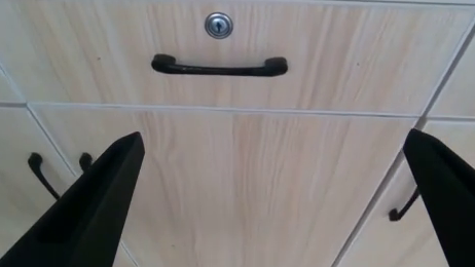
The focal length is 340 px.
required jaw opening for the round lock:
20 mm
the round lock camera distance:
249 mm
